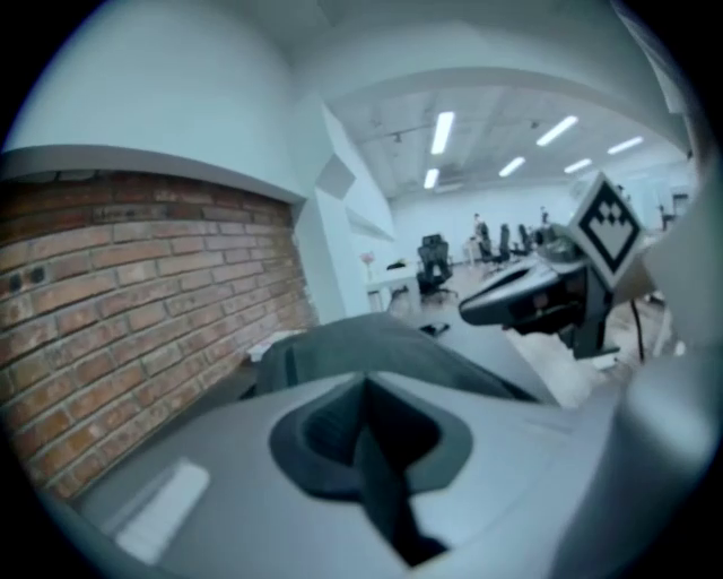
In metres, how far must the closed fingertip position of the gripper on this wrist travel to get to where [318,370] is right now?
0.108

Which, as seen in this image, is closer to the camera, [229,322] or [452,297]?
[229,322]

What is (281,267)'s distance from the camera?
79.8 cm

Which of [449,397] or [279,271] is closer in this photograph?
[449,397]

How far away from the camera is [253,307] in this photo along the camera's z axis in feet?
1.996

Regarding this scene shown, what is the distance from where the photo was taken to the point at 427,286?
9.879ft

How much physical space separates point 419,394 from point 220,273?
0.684 m

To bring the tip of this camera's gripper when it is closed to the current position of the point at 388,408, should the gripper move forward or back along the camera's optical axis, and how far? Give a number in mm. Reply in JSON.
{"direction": "back", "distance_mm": 28}

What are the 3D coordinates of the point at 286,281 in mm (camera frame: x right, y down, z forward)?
(-391, -47, 816)

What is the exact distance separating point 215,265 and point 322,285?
1.864ft

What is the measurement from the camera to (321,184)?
2.905ft

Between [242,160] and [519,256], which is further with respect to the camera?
[519,256]

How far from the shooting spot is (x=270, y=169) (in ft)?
1.968

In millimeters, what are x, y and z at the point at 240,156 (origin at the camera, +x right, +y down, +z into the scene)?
(-453, -491, 444)

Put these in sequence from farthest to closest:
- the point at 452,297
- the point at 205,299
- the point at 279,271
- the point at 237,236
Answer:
the point at 452,297 > the point at 279,271 > the point at 237,236 > the point at 205,299

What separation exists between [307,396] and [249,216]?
82.2cm

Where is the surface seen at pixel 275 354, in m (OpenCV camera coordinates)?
(-0.140, 0.101, 0.242)

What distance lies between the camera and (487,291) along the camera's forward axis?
164mm

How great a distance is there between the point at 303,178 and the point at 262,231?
1.323ft

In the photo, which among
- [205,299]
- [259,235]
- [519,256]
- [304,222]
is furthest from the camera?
[519,256]

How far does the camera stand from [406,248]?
5199 mm

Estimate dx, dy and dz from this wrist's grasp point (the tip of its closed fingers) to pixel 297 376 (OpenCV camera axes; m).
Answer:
(-0.086, 0.049, 0.073)

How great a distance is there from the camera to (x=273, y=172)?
619 mm

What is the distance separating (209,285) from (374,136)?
10.771ft

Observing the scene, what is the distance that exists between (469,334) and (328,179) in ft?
3.414

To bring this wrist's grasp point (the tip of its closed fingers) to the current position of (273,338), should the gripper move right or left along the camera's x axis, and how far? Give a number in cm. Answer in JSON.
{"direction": "left", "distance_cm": 36.2}

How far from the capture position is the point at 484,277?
10.898ft
